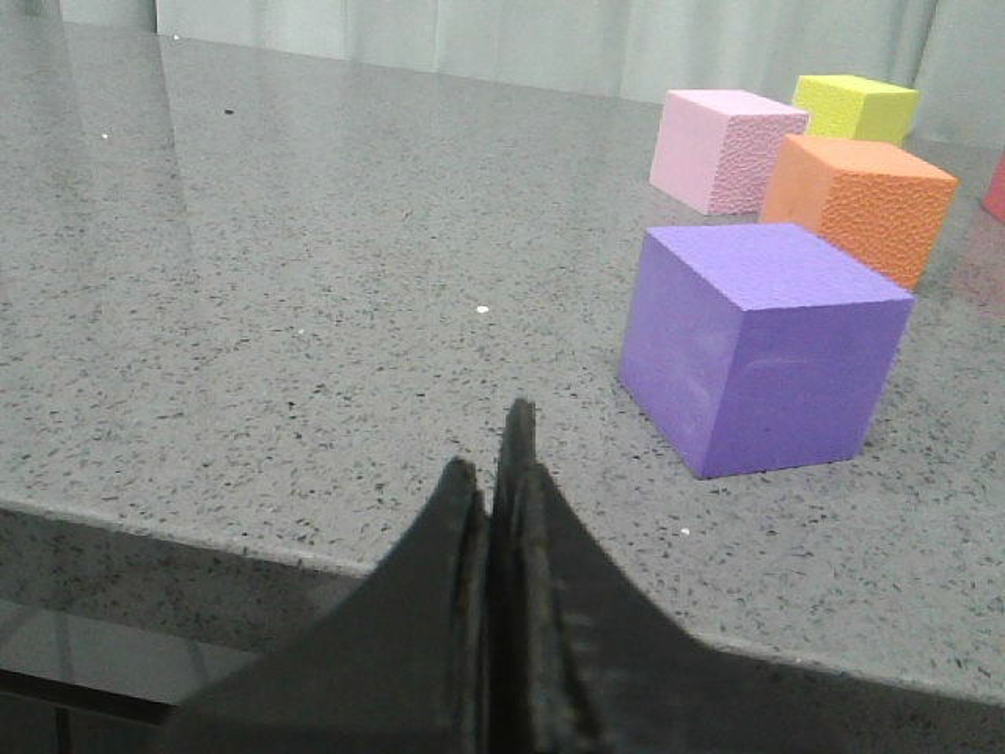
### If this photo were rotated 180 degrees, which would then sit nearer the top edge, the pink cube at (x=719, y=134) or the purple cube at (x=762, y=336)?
The purple cube.

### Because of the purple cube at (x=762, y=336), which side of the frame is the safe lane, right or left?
Left.

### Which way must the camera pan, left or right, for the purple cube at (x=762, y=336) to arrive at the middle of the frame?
Right.

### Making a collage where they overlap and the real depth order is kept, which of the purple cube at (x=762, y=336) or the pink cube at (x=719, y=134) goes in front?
The purple cube.

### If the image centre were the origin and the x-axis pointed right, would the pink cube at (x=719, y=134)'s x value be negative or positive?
Positive.

